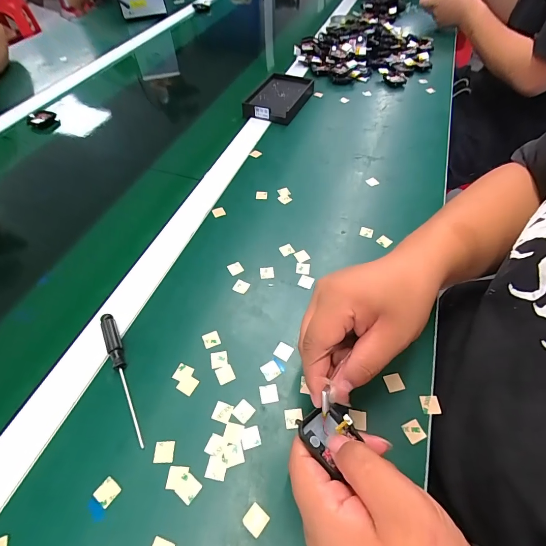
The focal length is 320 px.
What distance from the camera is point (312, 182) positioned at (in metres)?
0.472

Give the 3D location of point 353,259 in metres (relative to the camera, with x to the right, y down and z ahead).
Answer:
(0.096, -0.016, 0.385)

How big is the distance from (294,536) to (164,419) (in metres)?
0.135

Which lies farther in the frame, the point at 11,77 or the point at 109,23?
the point at 109,23

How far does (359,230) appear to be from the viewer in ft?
1.356

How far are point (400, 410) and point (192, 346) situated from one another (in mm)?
202

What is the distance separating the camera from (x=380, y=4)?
921mm

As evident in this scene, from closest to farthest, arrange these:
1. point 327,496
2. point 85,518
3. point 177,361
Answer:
point 327,496, point 85,518, point 177,361

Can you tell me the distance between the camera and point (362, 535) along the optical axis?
0.170 meters

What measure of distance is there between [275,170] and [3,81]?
0.874 m

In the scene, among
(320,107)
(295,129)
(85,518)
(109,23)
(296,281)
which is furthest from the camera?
(109,23)

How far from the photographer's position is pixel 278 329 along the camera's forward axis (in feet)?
1.082

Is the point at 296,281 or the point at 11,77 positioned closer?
the point at 296,281

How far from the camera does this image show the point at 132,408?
28.2 cm

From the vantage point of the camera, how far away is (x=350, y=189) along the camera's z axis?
45.9 centimetres

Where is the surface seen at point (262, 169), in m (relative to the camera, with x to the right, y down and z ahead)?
(-0.016, -0.155, 0.480)

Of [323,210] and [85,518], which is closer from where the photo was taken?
[85,518]

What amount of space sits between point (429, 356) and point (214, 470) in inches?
8.53

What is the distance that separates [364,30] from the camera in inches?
28.58

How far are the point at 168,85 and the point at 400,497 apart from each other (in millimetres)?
1504

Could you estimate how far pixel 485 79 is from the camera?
0.911 meters

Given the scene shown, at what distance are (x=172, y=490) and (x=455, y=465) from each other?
22.5 centimetres

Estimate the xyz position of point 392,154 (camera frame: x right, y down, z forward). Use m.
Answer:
(0.191, -0.189, 0.511)
